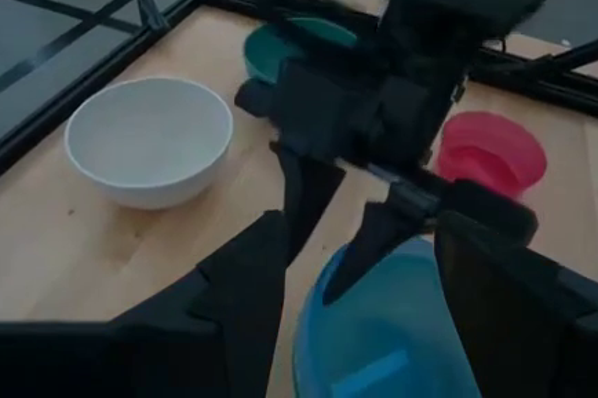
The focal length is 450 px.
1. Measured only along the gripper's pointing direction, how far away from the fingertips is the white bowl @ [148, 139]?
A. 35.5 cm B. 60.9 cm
A
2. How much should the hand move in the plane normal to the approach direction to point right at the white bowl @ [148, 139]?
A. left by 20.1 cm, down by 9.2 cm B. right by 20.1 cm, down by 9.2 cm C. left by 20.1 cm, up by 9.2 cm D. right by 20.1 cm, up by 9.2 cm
A
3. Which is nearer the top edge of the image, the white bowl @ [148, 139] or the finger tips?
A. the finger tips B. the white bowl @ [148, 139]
B
